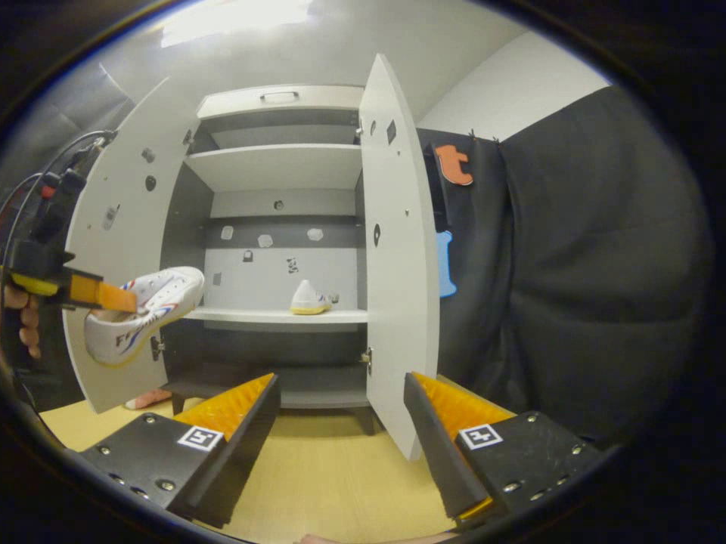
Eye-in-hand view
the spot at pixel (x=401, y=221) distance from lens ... 298mm.
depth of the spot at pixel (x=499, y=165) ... 1100mm.
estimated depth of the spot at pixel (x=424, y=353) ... 223mm.
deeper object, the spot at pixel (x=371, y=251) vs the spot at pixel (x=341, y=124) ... The spot at pixel (x=341, y=124).
